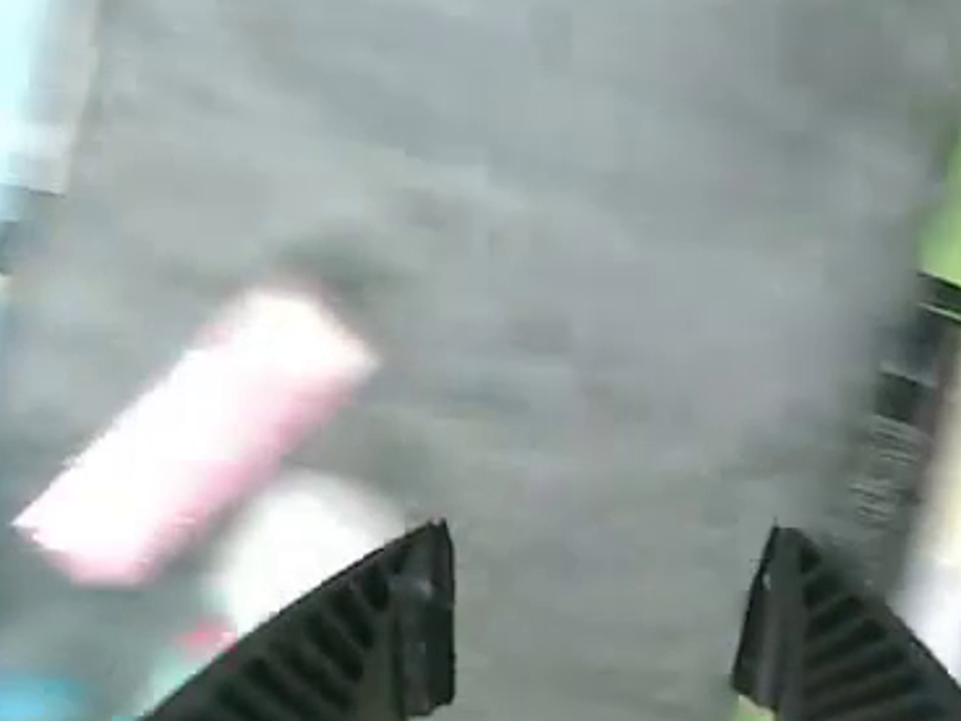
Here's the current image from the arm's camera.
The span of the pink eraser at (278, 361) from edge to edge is 2.2 centimetres.
